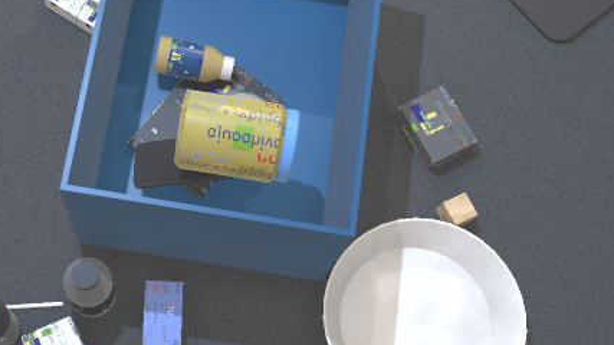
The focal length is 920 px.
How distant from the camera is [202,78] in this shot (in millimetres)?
1151

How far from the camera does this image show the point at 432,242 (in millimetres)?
1155

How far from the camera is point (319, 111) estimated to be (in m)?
1.204

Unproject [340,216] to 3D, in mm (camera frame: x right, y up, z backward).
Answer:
(35, -48, -1011)

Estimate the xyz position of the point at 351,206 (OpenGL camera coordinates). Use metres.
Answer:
(0.044, -0.034, -0.943)

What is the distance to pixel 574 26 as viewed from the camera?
1288 millimetres

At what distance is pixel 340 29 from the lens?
49.04 inches

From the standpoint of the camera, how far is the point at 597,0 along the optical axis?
1306mm

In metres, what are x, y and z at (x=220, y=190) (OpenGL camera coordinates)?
(-0.109, -0.023, -1.150)

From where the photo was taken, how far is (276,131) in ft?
3.240

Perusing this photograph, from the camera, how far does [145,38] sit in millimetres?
1201

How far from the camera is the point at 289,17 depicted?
48.83 inches
